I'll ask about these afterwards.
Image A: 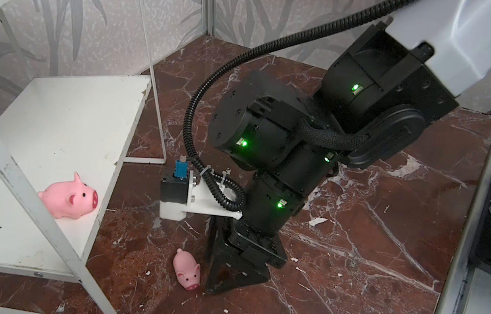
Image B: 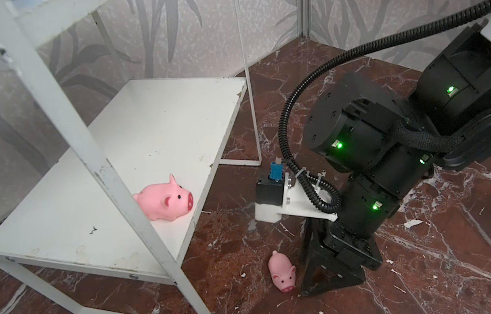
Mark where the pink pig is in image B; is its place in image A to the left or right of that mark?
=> left
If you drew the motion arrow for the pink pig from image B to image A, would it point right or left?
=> left
